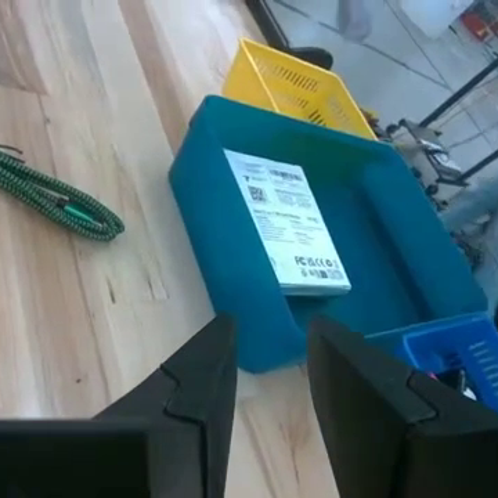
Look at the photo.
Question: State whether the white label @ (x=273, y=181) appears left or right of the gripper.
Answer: right

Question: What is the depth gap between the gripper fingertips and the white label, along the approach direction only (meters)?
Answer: roughly 0.253 meters

